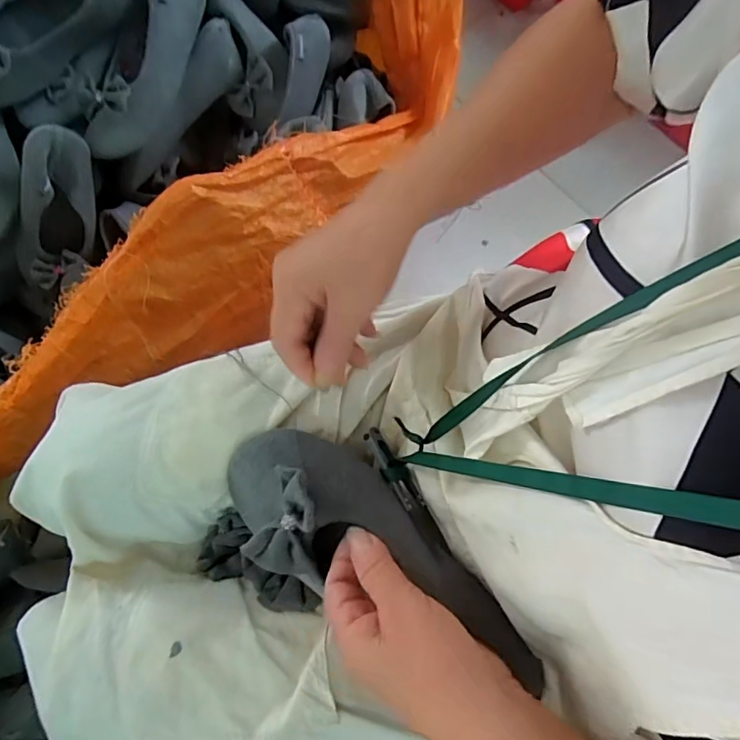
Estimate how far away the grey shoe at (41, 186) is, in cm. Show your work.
Edge pixels: (57, 125), (49, 292)
True size across the view ≈ 21.1 cm
Size in pixels = √((57 - 49)² + (292 - 125)²) = 167 px
Focal length ≈ 510 px
Distance from the camera = focal length × true size / size in pixels = 510 × 21.1 / 167 = 64.4 cm
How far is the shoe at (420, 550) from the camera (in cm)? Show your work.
Edge pixels: (238, 513), (531, 652)
True size across the view ≈ 21.5 cm
Size in pixels = √((531 - 238)² + (652 - 513)²) = 324 px
Distance from the camera = focal length × true size / size in pixels = 510 × 21.5 / 324 = 33.8 cm
